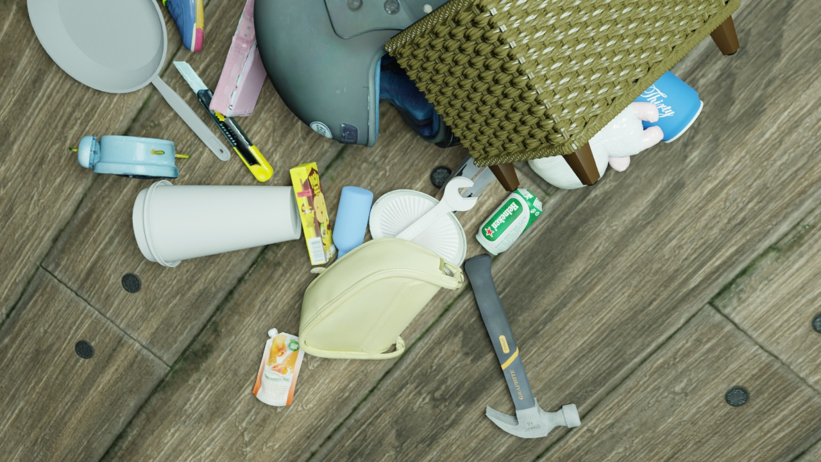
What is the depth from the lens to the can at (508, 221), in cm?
86.5
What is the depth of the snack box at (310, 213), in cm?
89.6
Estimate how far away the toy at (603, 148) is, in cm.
78.6
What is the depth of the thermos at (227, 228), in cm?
89.0
